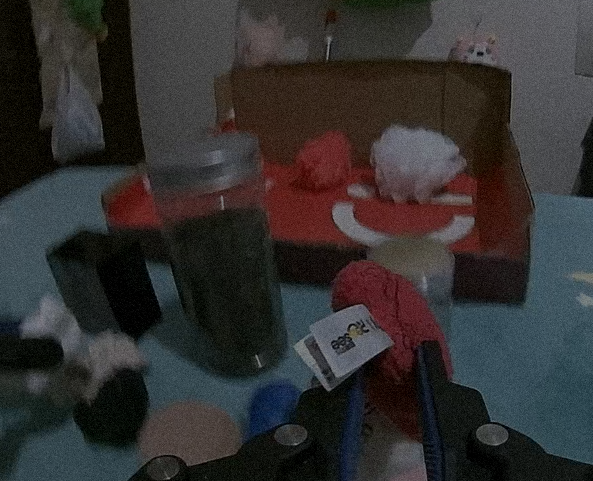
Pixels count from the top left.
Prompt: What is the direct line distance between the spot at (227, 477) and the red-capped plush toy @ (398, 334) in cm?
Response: 6.0

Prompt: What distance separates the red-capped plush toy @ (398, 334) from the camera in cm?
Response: 10.9

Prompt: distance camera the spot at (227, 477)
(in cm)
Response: 7.2

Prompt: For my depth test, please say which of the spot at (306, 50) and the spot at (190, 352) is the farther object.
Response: spot at (306, 50)

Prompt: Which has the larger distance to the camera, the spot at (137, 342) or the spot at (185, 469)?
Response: spot at (137, 342)

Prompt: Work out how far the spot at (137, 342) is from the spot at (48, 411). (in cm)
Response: 8.1

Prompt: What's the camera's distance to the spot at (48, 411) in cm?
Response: 20.9

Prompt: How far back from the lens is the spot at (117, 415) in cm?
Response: 17.4

